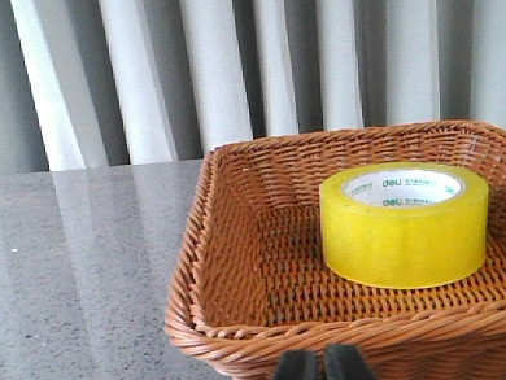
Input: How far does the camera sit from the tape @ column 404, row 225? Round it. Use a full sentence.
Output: The camera sees the tape @ column 404, row 225 at a depth of 0.37 meters.
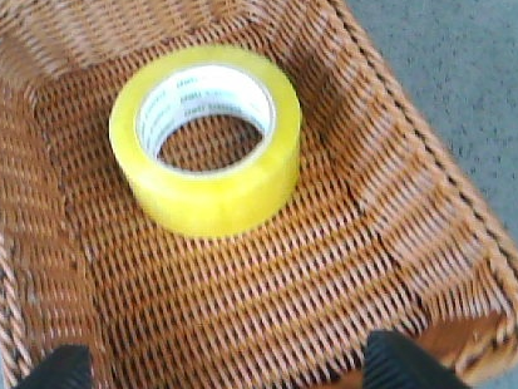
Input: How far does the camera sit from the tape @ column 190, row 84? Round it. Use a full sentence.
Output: The camera sees the tape @ column 190, row 84 at a depth of 0.38 meters.
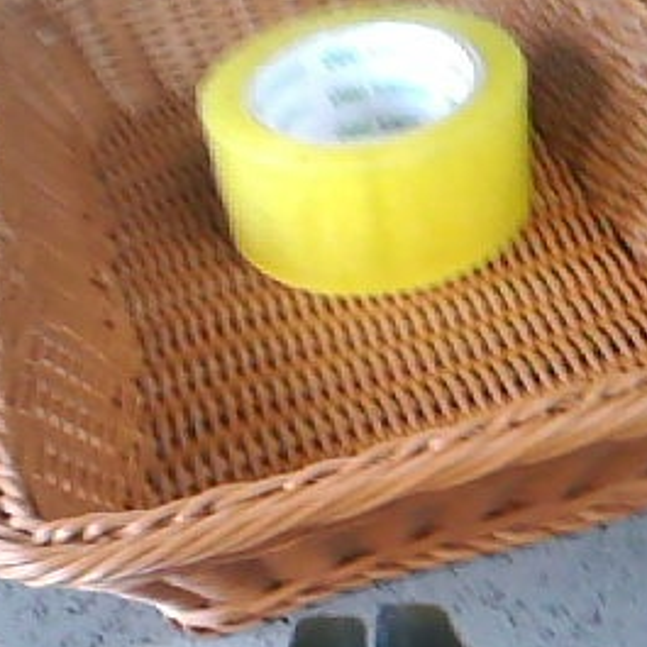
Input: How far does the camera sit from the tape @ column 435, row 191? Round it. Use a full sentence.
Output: The camera sees the tape @ column 435, row 191 at a depth of 0.37 meters.
